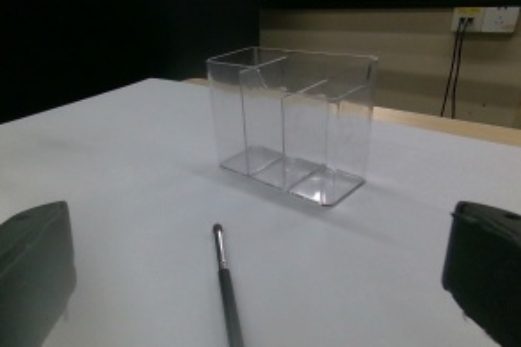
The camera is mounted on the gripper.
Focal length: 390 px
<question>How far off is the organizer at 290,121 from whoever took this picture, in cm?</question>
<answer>28.1 cm</answer>
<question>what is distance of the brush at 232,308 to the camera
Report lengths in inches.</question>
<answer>8.3 in</answer>
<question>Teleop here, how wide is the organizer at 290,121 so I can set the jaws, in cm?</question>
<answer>13.1 cm</answer>
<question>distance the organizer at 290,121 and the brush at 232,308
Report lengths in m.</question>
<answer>0.141 m</answer>
